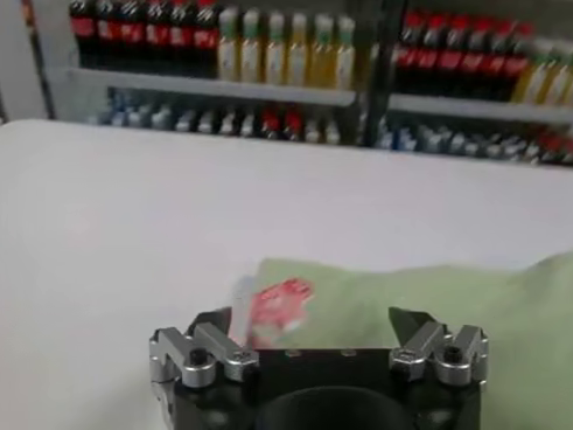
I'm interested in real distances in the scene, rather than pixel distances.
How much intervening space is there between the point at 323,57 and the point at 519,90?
660mm

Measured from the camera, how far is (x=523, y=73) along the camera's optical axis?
3.986ft

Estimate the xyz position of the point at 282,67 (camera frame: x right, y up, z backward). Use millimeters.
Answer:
(-10, 457, -1191)

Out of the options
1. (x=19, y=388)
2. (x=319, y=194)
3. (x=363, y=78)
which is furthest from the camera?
(x=363, y=78)

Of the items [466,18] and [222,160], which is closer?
[222,160]

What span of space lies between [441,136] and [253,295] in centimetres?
126.4

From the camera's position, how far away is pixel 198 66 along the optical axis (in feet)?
3.919

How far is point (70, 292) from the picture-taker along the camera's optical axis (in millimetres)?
284

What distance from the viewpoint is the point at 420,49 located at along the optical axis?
1.175 metres

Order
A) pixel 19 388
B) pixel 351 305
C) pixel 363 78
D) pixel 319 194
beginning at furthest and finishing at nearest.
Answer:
1. pixel 363 78
2. pixel 319 194
3. pixel 351 305
4. pixel 19 388

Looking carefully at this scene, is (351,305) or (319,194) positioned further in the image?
(319,194)

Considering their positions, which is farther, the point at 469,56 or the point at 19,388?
the point at 469,56

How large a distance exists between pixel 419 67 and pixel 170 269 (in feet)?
3.749

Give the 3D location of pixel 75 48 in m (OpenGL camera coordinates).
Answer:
(-0.635, 0.499, -1.159)

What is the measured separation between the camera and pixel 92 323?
0.261 metres

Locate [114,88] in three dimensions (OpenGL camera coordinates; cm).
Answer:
(-65.4, 48.2, -147.1)

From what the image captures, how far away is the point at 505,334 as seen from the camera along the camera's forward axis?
0.928 feet

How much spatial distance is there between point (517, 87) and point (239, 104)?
95.9cm

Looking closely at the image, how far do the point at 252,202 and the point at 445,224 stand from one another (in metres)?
0.211

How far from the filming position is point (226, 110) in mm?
1434

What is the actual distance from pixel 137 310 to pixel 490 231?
0.359 metres

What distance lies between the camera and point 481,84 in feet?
4.052

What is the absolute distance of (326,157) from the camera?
542 mm
